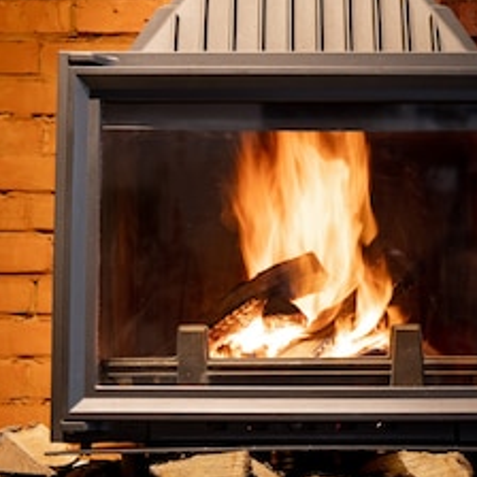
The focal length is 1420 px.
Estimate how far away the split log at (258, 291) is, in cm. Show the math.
Endpoints: (207, 317), (322, 279)
Physical size ≈ 17.5 cm
Size in pixels = √((322 − 207)² + (317 − 279)²) = 121 px
Distance from the camera = focal length × physical size / size in pixels = 1420 × 17.5 / 121 = 205.4 cm
